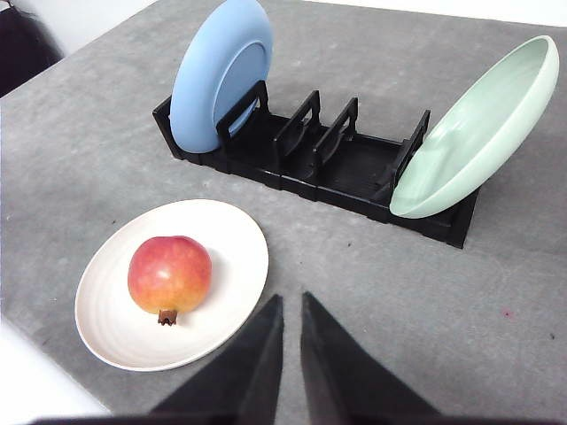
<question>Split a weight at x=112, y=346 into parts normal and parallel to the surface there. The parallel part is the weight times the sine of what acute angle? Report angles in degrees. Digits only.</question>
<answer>33</answer>
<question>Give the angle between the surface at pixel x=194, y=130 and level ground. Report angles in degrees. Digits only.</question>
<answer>72</answer>
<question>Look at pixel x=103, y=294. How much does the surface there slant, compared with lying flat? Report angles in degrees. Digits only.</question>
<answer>30</answer>
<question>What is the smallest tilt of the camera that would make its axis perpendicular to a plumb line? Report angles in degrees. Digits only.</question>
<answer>48</answer>
